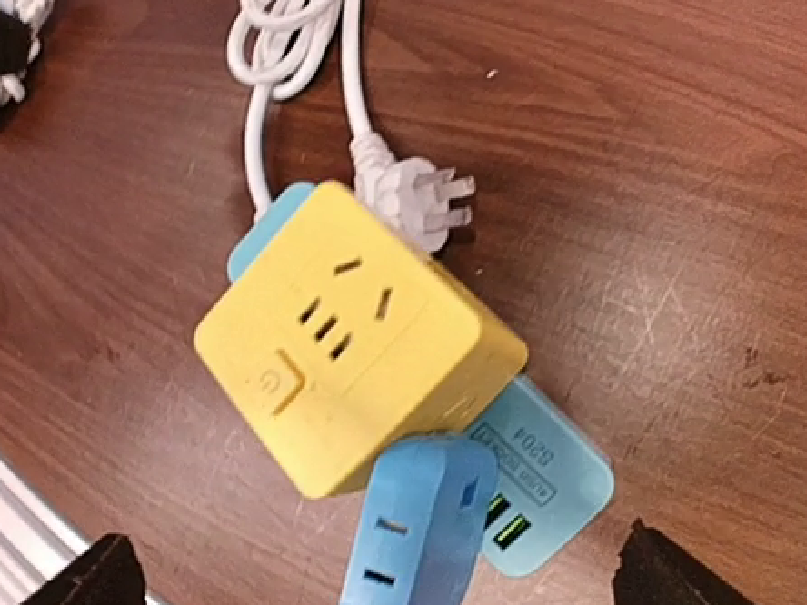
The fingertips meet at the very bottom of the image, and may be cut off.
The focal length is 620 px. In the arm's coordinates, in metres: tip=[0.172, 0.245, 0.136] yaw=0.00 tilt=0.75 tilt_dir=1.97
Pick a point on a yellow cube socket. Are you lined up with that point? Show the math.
Yellow cube socket: pixel (348, 346)
Spot straight below the gripper: (439, 533)
Gap right in the picture ≈ -0.020 m
Gap up in the picture ≈ 0.044 m
Picture right, in the arm's axes = (cos(yaw), sin(yaw)) = (cos(0.00), sin(0.00)) = (1.000, 0.000)
Picture up, in the arm's axes = (-sin(yaw), cos(yaw)) = (0.000, 1.000)
Move = gap right × picture right + gap up × picture up = -0.020 × (1.000, 0.000) + 0.044 × (0.000, 1.000) = (-0.020, 0.044) m
Target = tip + move = (0.172, 0.245) + (-0.020, 0.044) = (0.152, 0.289) m
Length of the move = √((-0.020)² + 0.044²) = 0.048 m
Lined up (within 0.02 m)? 0.048 ≥ 0.02, so no
